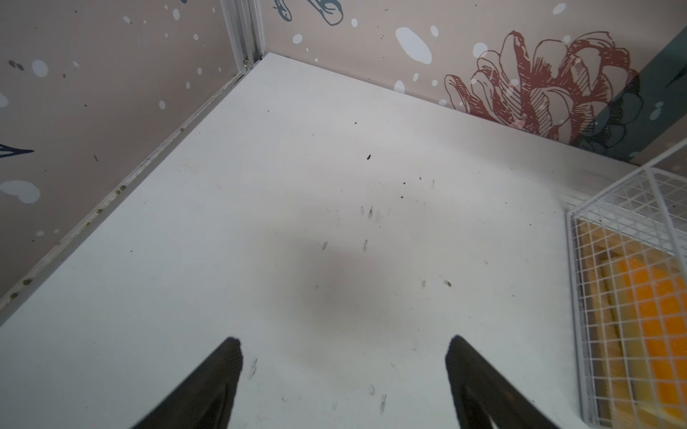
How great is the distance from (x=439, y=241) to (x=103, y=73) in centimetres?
38.5

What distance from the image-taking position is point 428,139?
328 mm

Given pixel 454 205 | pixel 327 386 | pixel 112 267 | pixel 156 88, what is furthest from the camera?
pixel 156 88

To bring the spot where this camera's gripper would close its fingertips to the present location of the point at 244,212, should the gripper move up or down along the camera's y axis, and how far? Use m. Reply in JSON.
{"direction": "up", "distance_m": 0.048}

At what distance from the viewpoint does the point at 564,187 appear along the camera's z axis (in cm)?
30.7

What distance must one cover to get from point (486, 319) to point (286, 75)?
388mm

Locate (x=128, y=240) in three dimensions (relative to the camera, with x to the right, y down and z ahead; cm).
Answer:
(-19.5, 2.6, 22.0)

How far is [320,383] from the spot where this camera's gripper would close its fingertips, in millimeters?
112

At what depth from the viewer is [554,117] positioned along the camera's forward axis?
0.366m

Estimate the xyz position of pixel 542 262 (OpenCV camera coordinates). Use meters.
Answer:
(0.207, 0.052, 0.249)

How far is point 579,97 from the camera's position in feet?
1.114

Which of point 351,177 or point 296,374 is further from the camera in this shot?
point 351,177

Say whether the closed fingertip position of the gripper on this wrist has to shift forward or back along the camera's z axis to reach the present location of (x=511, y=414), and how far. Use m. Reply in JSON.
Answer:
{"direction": "back", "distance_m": 0.034}

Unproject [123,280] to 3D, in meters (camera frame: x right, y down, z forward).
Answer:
(-0.184, 0.056, 0.203)

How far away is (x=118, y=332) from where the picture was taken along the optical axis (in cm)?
18.3

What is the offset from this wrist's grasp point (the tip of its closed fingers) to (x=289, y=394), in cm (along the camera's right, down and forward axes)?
(-3.7, 7.4, 8.0)

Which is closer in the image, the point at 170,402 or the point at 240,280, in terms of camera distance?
the point at 170,402

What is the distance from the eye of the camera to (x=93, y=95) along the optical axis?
24.8 centimetres

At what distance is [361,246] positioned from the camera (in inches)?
9.40

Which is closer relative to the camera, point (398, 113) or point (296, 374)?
point (296, 374)

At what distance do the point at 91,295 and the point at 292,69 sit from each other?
0.350m

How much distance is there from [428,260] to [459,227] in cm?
5.5

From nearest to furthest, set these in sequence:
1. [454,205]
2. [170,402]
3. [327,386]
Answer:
1. [170,402]
2. [327,386]
3. [454,205]

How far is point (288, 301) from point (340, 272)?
51 millimetres

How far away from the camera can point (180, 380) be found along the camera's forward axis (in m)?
0.172

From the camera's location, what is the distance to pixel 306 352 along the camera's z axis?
0.618 ft

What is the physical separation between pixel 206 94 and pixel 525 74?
0.480 m
